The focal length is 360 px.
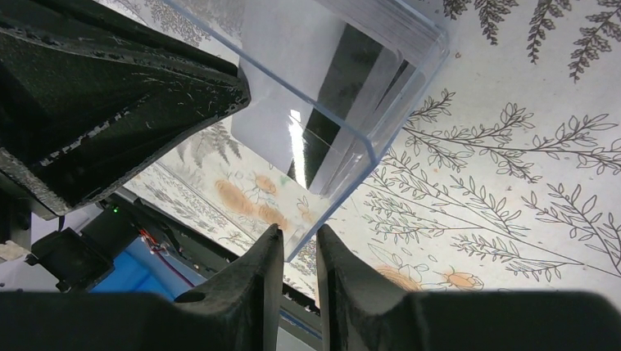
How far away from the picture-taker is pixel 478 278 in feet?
0.63

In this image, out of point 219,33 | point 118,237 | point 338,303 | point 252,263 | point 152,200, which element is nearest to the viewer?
point 338,303

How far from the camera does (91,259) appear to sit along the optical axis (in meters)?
0.46

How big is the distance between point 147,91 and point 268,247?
0.07 meters

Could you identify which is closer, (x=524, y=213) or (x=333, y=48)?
(x=333, y=48)

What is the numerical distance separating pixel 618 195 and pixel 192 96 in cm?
15.5

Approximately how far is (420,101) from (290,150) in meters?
0.06

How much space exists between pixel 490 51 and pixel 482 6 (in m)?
0.01

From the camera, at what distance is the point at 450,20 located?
116mm

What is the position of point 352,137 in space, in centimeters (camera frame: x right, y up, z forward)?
(1.5, 1.4, 12.9)

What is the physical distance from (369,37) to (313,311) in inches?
12.91

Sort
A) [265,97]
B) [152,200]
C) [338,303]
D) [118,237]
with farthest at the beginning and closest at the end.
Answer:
1. [118,237]
2. [152,200]
3. [265,97]
4. [338,303]

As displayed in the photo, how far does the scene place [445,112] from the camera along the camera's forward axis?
0.454ft

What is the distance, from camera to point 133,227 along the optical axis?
514 millimetres

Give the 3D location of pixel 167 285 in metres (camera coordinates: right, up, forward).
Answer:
(-0.334, -0.258, 0.809)

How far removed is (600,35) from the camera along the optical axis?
0.322 feet

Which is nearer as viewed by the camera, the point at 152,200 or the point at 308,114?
the point at 308,114

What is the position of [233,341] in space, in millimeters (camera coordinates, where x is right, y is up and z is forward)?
(-12, -25, 52)

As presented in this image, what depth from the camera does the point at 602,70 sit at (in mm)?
103

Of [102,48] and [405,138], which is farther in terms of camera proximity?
[405,138]

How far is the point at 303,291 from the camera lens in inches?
13.89

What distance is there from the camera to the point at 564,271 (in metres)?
0.16

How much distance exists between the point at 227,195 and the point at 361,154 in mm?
188
